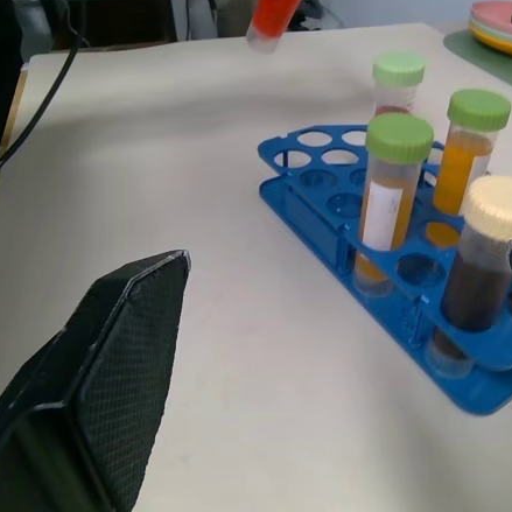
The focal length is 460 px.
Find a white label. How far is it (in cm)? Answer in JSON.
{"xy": [385, 200], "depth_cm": 25.3}
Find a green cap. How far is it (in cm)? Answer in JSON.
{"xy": [398, 138], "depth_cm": 23.2}
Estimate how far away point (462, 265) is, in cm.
21.4
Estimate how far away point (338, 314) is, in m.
0.29
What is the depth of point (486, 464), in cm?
21.7
